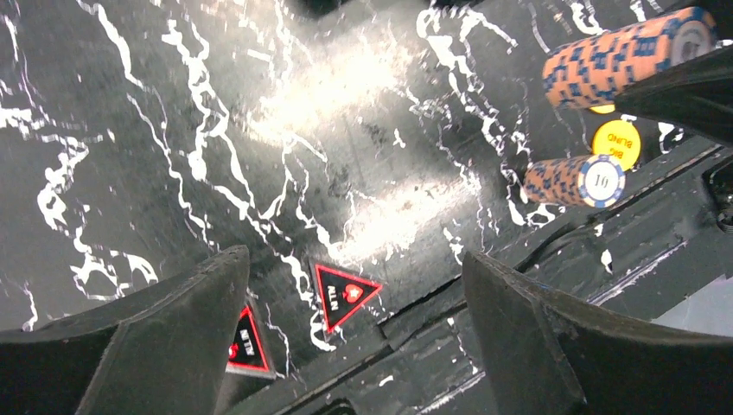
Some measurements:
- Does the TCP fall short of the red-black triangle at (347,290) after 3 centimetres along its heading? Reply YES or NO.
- YES.
